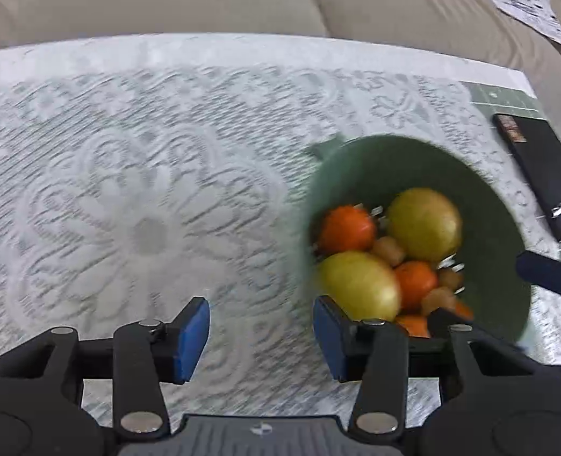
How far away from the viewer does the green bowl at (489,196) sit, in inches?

12.4 inches

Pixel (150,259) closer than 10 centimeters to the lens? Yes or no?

no

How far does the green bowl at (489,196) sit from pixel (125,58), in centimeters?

41.6 centimeters

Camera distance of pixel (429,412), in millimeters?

284 millimeters

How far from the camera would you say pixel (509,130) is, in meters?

0.487 meters

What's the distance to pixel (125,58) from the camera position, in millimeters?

419 millimeters

